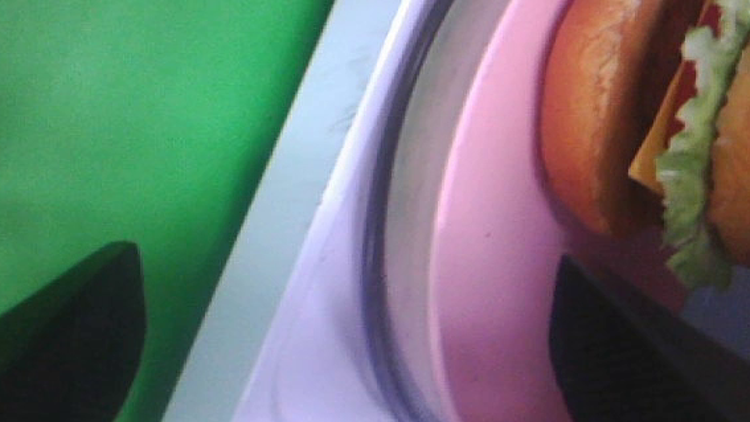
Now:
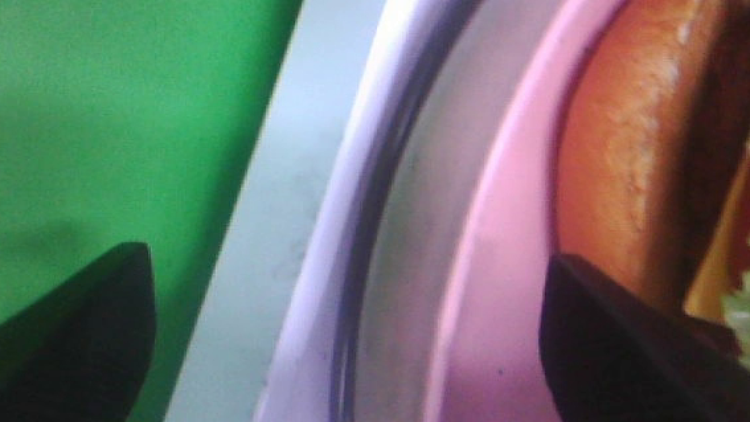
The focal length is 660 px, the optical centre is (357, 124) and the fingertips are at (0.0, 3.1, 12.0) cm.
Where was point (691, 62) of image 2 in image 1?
out of view
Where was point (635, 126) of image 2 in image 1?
[604, 39]
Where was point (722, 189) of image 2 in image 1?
[665, 89]
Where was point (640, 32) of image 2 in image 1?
out of view
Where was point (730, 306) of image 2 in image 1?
[661, 167]
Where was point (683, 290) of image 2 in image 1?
[629, 160]
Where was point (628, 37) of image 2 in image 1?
out of view
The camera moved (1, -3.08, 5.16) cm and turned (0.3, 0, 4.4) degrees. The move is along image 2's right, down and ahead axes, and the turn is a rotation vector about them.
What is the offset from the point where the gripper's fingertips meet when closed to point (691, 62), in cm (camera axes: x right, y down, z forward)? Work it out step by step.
Same point in image 1: out of view, so can't triangulate
Depth ≈ 15.4 cm
Right of the camera = (x - centre x) · depth / focal length = (691 - 357) · 15.4 / 660 = 7.8 cm
Down from the camera = (y - centre y) · depth / focal length = (62 - 124) · 15.4 / 660 = -1.4 cm
Offset = (right, down, depth) - fingertips = (7.8, -1.4, 15.4) - (0.0, 3.1, 12.0) = (7.8, -4.5, 3.4) cm
Would the fingertips close on that exact spot? no
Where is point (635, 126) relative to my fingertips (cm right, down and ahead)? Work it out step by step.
Same point in image 1: (604, 39)
Lens distortion: small
Corrected for the turn = (604, 39) rotated by (-0.3, 0, -4.4) degrees = (597, 24)
Parallax in y = 24 - 126 = -102 px
Pixels from centre = 24 - 124 = -100 px
Depth = (focal length · move down - pixels from centre · move ahead) / parallax = (660 · (-3.08) - (-100) · 5.16) / (-102) = (-2032.8 - (-516)) / (-102) = -1516.8 / (-102) = 14.9 cm
Right of the camera = (x - centre x) · depth / focal length = (635 - 357) · 14.9 / 660 = 6.3 cm
Down from the camera = (y - centre y) · depth / focal length = (126 - 124) · 14.9 / 660 = 0.0 cm
Offset = (right, down, depth) - fingertips = (6.3, 0.0, 14.9) - (0.0, 3.1, 12.0) = (6.3, -3.1, 2.9) cm
Would the fingertips close on that exact spot? no
